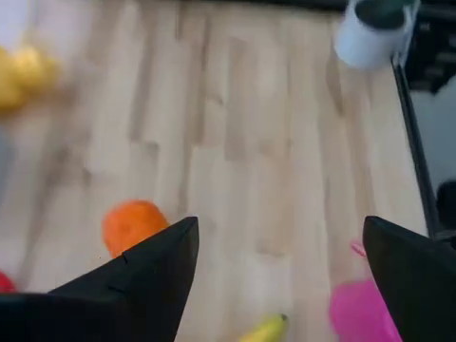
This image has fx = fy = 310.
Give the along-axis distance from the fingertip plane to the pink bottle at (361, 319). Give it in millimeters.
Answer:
167
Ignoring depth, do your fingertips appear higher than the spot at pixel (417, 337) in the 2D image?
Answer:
yes
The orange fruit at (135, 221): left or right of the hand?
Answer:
left
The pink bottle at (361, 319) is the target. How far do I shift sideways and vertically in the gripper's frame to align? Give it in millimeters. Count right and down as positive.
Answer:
107, 212
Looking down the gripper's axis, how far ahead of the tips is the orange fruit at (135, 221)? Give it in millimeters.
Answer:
177
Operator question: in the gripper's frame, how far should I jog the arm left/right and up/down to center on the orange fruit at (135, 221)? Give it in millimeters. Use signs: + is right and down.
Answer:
-132, 95
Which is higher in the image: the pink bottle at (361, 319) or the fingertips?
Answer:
the fingertips
